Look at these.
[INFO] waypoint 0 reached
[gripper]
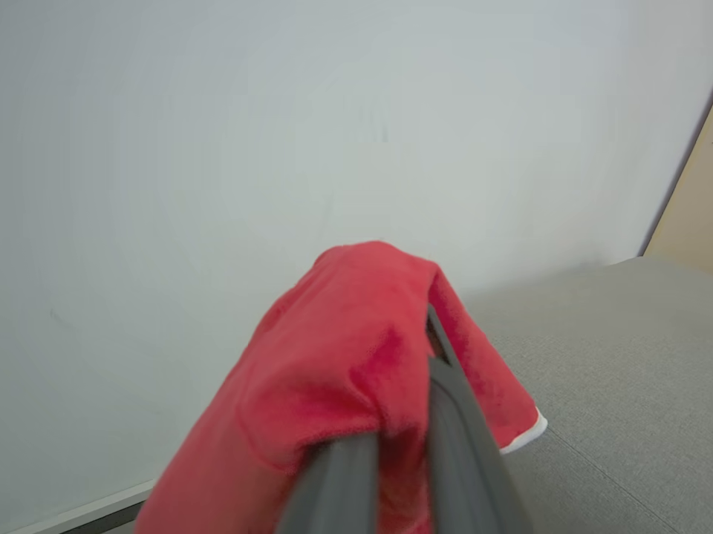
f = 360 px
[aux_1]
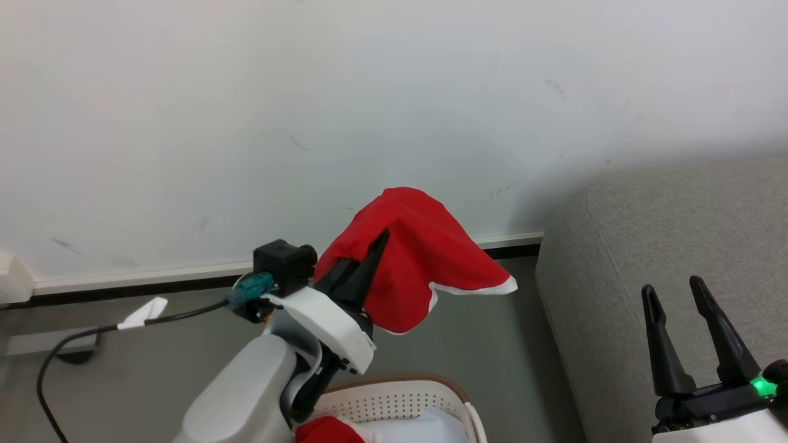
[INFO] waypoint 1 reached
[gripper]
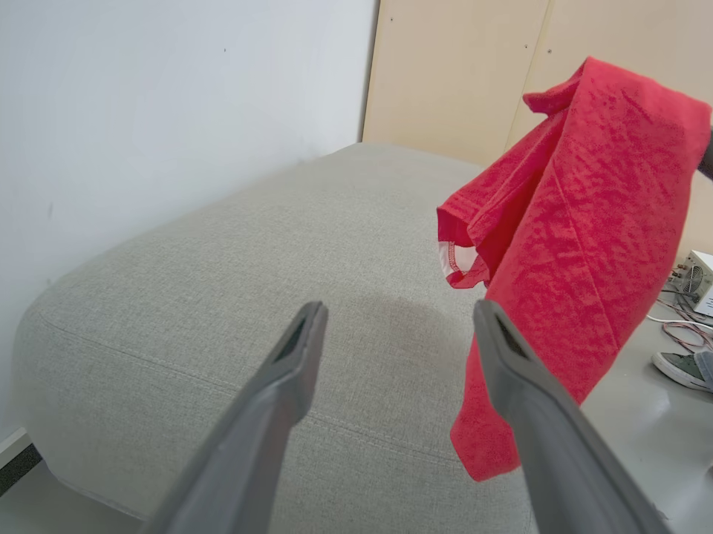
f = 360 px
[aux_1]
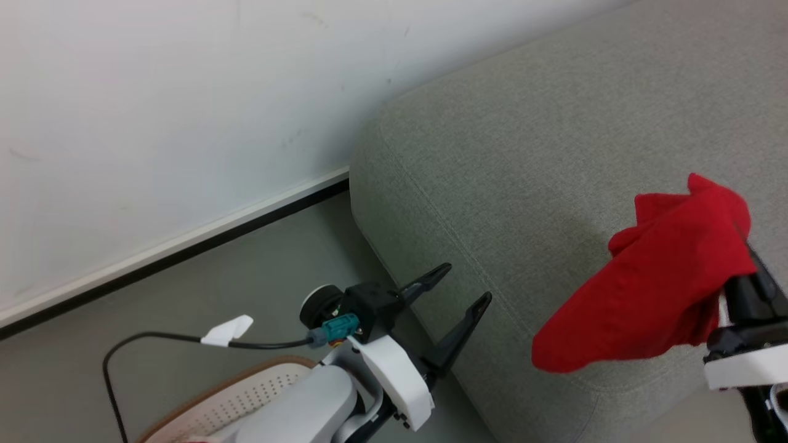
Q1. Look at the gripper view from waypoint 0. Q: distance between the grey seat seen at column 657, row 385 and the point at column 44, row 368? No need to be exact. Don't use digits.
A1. seventy-six centimetres

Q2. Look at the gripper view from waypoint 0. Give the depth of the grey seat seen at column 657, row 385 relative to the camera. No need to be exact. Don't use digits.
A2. forty-four centimetres

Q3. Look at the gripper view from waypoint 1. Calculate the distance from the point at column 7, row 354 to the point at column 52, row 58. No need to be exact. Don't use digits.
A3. thirty-seven centimetres

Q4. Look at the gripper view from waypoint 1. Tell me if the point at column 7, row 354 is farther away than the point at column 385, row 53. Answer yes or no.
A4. no

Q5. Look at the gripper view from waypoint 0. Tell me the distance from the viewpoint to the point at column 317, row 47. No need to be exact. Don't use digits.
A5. forty-four centimetres

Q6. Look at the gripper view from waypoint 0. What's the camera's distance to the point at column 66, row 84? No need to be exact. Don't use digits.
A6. thirty-four centimetres

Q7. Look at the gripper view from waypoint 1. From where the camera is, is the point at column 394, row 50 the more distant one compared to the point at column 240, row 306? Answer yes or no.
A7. yes

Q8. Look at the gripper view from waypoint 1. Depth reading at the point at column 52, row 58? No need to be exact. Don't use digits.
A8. forty-five centimetres

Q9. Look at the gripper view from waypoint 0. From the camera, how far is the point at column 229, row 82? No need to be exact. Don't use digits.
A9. forty-one centimetres

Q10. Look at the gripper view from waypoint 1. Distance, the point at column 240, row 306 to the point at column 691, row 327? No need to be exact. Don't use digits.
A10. one hundred forty-two centimetres

